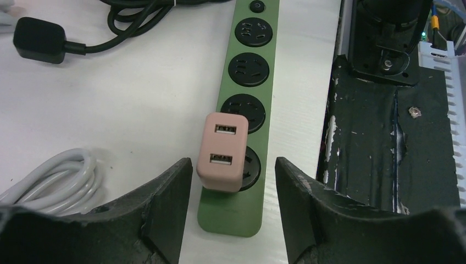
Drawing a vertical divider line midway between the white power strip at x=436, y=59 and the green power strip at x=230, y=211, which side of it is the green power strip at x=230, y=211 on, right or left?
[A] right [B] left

B

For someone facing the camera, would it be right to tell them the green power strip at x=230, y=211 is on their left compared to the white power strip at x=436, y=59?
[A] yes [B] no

B

